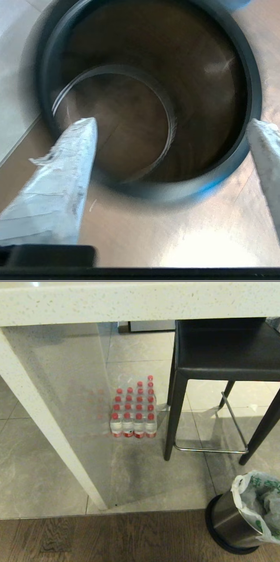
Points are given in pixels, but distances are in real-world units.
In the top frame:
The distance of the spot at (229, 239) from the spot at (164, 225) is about 16 cm.
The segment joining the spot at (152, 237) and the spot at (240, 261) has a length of 22 cm.
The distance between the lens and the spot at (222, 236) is 55 cm.
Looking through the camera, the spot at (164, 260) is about 52 cm away.
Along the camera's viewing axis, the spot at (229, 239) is 55 cm out.
